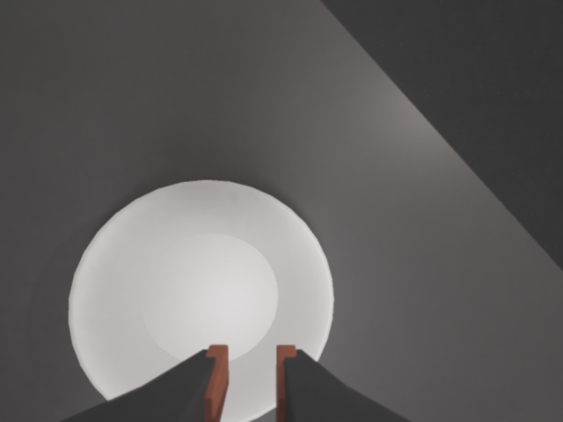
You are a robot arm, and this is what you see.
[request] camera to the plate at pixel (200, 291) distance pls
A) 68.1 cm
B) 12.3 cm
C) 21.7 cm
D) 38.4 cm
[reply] C) 21.7 cm
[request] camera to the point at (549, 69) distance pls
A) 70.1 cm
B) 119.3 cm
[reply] B) 119.3 cm
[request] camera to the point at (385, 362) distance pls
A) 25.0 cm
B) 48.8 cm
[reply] A) 25.0 cm
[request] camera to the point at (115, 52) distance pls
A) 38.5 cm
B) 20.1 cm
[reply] B) 20.1 cm
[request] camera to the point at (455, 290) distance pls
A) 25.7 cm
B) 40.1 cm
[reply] A) 25.7 cm
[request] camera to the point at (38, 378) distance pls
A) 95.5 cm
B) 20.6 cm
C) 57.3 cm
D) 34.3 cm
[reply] B) 20.6 cm
